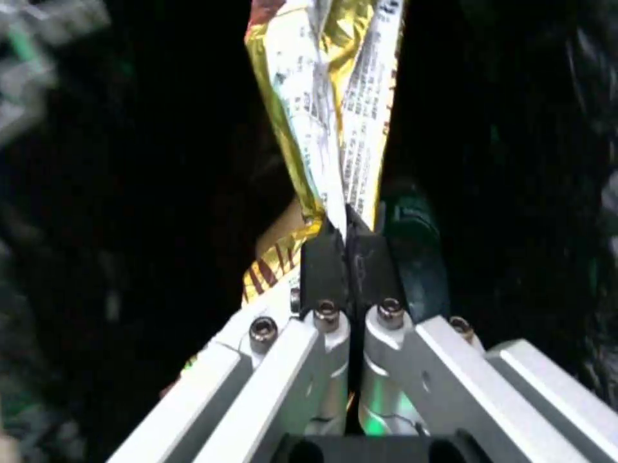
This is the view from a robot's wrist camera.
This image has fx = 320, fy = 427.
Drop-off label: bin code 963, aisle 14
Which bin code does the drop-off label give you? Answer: The bin code on the label is 963.
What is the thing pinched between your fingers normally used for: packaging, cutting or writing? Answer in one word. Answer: Packaging
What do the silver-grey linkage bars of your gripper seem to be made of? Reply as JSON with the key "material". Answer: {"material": "metal"}
What is the true 3D distance from the spot at <327, 125> to the wrapper at <328, 96>? Use centimetres. Answer: 1.1 centimetres
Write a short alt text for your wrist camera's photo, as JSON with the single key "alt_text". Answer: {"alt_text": "A robot gripper pinching a crumpled, printed item against a dark background"}
